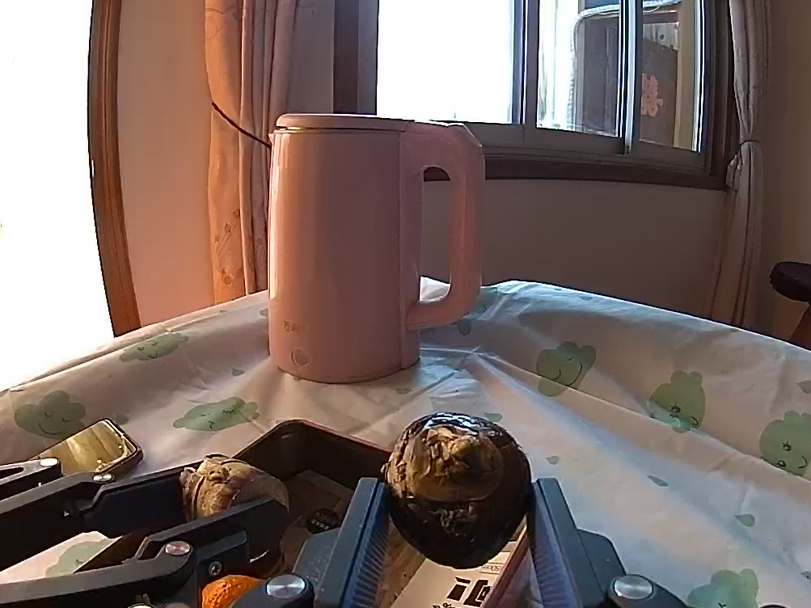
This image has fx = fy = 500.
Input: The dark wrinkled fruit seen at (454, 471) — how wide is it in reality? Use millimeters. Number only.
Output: 35
